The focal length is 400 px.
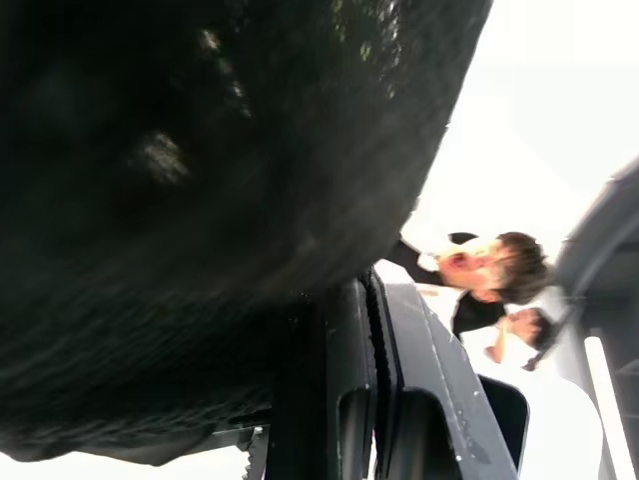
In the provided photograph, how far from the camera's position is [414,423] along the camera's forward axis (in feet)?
0.206

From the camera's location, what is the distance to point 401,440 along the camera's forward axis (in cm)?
6.5

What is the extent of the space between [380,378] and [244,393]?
0.042 m

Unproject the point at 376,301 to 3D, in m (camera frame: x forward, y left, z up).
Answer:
(0.075, -0.011, -0.012)

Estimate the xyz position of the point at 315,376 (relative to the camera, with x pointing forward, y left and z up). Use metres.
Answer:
(0.063, 0.001, -0.022)

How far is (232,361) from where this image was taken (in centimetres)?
8.4

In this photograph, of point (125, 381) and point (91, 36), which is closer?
point (91, 36)

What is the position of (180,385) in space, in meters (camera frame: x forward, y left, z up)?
(0.083, 0.030, -0.031)

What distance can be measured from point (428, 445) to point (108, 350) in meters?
0.055

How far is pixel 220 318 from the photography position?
0.074 metres

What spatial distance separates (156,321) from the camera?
0.067m

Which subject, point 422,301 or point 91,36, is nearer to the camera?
point 91,36

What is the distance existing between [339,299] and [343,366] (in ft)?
0.049

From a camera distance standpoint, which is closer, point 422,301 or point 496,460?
point 496,460

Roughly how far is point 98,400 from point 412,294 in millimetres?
65

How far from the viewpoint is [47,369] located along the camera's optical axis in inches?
2.55

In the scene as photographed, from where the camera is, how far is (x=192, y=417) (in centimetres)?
9.3

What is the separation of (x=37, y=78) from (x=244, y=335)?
5.5 centimetres

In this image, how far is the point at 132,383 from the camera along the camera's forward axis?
0.251 feet

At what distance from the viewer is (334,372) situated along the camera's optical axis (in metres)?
0.063
